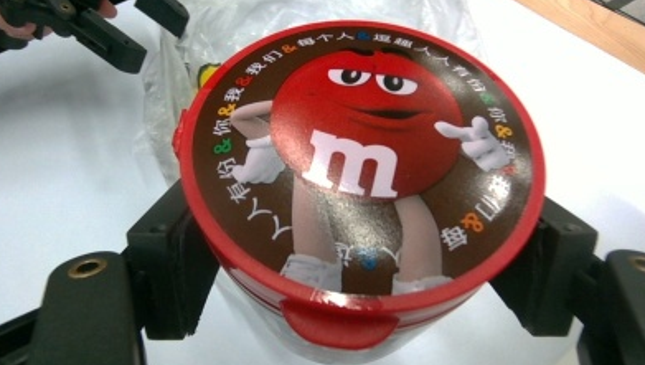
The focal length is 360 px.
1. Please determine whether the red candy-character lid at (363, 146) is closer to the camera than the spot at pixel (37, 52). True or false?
true
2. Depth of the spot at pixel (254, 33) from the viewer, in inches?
Around 13 inches.
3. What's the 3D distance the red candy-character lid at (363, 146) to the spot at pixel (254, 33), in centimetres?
Looks like 29 centimetres.
